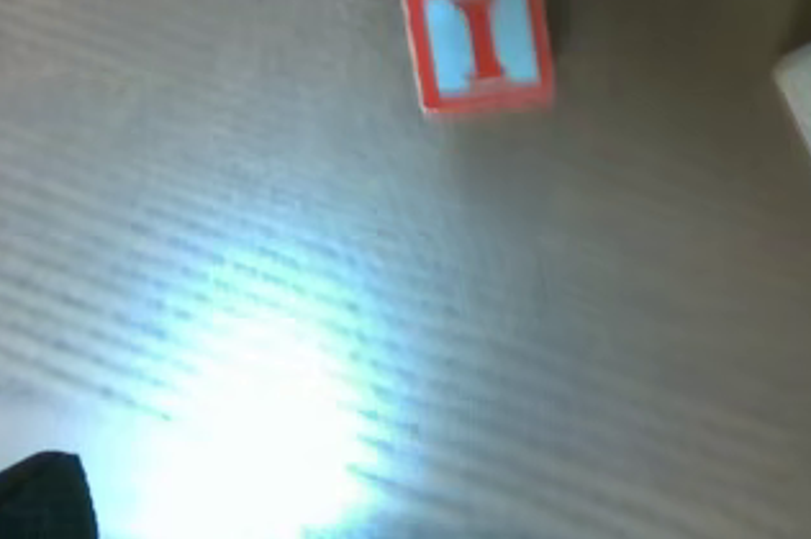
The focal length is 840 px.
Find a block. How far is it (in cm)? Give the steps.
Pixel: (473, 8)
Opposite edges: (412, 49), (546, 31)
Size in the image = sqrt((546 - 412)**2 + (49 - 31)**2) = 135 px
Physical size ~ 3.0 cm
Distance from the camera = focal length * physical size / size in the image = 840 * 3.0 / 135 = 18.7 cm
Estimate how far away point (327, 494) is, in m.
0.229
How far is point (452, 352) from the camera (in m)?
0.223
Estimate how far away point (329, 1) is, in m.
0.211
